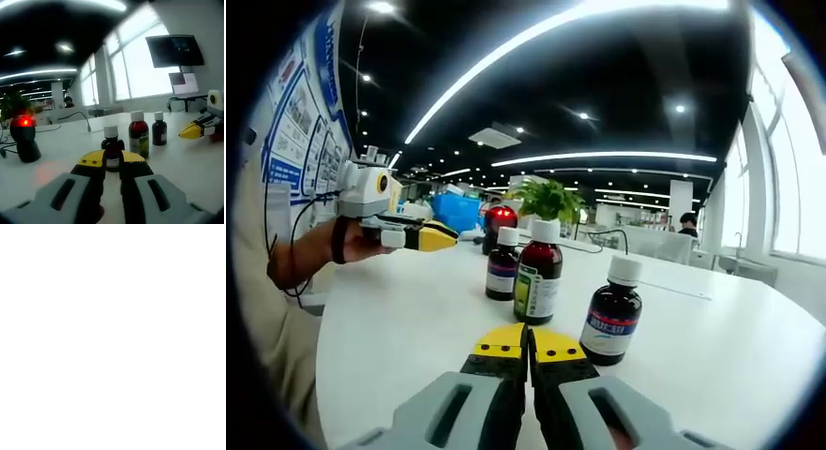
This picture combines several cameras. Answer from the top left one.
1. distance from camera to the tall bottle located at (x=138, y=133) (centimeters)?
21 centimeters.
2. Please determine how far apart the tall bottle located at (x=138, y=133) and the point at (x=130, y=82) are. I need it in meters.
1.90 meters.
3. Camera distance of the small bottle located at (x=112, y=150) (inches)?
7 inches.
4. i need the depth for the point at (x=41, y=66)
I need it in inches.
109 inches.
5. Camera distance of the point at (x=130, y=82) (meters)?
1.96 meters.
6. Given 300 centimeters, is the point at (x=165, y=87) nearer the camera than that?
Yes.
